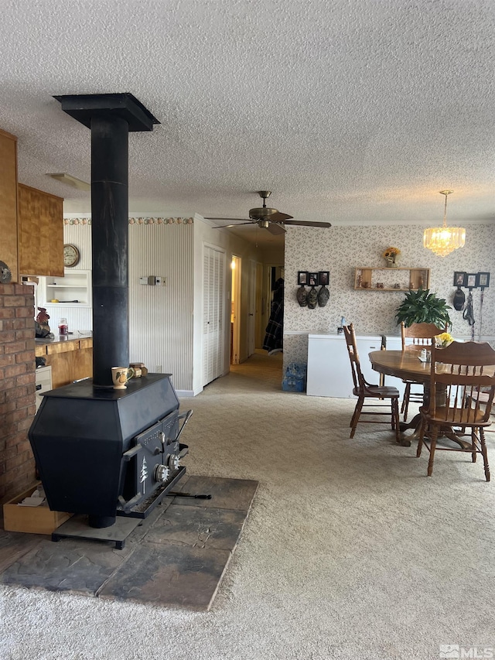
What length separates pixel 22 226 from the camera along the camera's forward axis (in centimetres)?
422

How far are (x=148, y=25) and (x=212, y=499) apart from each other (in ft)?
8.37

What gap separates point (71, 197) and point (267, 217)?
2.24 m

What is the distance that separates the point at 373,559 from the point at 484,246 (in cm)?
499

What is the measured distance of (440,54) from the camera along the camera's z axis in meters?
1.85

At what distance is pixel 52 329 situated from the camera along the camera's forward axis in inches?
237

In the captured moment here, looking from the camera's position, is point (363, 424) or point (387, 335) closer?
point (363, 424)

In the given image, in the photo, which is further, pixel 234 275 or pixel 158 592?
pixel 234 275

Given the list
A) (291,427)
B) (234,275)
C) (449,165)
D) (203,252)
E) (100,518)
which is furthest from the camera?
(234,275)

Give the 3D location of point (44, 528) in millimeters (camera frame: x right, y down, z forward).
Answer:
(-1112, 1088, 2506)

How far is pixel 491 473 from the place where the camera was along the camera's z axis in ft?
11.4

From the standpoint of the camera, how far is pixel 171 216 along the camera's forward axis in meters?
5.70

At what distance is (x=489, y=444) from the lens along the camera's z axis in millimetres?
4184

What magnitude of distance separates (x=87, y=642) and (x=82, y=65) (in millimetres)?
2381

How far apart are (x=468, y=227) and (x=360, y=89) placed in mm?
4507

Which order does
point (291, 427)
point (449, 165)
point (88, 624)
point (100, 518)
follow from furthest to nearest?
point (291, 427) → point (449, 165) → point (100, 518) → point (88, 624)

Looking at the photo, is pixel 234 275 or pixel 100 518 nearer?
pixel 100 518

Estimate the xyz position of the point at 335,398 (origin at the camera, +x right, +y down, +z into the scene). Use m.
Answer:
(1.13, 0.88, 5.91)

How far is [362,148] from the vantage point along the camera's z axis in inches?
122

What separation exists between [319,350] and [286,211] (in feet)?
5.92

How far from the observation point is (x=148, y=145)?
316 cm

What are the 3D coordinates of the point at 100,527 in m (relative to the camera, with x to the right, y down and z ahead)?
(-0.81, 1.08, 2.51)

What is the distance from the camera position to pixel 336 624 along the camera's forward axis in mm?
1873
